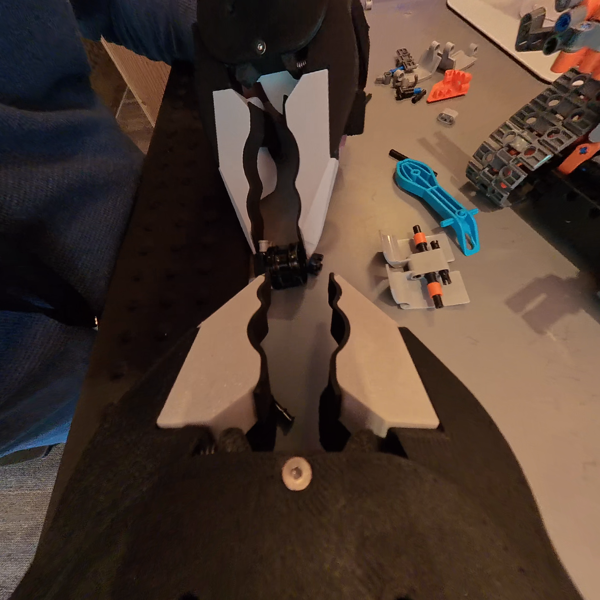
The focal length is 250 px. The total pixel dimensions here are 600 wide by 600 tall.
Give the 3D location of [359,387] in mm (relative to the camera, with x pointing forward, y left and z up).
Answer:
(71, -17, -25)

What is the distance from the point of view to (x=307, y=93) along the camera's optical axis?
135 mm

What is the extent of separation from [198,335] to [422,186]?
8.01 inches

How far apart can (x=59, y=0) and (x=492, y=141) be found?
11.29 inches

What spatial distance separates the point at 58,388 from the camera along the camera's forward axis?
17.7 cm

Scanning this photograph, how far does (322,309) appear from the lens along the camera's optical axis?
0.571 ft

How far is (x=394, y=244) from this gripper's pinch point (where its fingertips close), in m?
0.076

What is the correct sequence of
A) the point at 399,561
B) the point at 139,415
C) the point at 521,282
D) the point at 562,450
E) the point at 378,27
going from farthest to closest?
the point at 378,27 > the point at 521,282 > the point at 562,450 > the point at 139,415 > the point at 399,561

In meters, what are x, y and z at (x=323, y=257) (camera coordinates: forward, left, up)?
(0.191, -0.018, 0.033)

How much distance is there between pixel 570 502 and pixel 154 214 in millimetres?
305

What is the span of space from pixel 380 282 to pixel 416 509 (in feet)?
0.483

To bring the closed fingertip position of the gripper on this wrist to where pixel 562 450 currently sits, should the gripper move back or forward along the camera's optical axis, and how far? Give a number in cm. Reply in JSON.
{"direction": "back", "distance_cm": 2.2}

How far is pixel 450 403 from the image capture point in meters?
0.067

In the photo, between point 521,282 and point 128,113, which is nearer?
point 521,282

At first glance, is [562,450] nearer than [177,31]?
Yes

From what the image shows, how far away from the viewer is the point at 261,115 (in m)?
0.156

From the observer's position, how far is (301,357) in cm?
16.2

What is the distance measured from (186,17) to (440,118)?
0.257m

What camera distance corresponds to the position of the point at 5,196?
12.9 centimetres

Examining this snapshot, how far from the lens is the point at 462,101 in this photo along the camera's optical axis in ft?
0.806

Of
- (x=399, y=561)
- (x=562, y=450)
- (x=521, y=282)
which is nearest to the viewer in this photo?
(x=399, y=561)

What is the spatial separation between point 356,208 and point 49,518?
263 millimetres

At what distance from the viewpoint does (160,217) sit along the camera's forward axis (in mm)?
196

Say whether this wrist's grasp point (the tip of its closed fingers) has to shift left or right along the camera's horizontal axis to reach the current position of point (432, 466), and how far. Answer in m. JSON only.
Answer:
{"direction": "right", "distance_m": 0.028}

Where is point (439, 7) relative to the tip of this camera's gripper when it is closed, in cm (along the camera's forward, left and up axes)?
(16.7, -17.6, 35.5)

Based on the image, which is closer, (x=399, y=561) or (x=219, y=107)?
(x=399, y=561)

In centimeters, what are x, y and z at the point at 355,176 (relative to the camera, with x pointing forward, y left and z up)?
(22.1, -4.9, 10.8)
